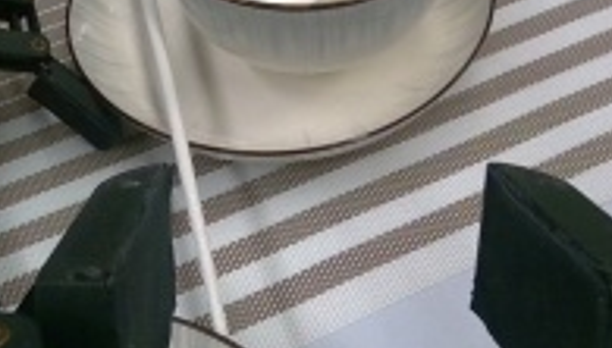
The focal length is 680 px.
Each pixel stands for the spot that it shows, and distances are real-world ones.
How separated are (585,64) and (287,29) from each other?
0.14 meters

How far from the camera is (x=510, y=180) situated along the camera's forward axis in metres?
0.10

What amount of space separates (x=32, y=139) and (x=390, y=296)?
0.17 m

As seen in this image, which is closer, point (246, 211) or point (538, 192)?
point (538, 192)

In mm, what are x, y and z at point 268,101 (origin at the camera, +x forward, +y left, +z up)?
(282, 16, 30)

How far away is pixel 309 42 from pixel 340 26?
0.50 inches

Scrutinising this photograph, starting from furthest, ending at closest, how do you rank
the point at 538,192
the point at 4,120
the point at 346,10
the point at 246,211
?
the point at 4,120
the point at 246,211
the point at 346,10
the point at 538,192

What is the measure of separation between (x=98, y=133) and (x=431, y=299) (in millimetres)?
145

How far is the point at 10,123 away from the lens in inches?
11.65

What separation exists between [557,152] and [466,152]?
35 mm

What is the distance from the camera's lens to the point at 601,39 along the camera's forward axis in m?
0.30

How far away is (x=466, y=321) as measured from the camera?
234 mm

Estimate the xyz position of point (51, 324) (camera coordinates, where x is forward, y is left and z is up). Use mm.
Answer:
(70, 27, -16)

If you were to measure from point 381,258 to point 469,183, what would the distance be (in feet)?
0.15

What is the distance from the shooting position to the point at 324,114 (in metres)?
0.28

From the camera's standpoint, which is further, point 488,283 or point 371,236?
point 371,236

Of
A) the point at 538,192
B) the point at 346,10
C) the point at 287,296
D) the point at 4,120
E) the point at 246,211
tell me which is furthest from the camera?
the point at 4,120

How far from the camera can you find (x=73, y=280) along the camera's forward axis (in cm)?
7.0

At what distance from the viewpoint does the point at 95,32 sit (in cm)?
29.3

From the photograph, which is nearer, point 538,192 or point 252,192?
point 538,192

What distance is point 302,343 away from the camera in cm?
23.2

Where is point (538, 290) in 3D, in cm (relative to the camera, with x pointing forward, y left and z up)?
(8.4, -2.8, -1.4)

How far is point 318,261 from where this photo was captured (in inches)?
9.82
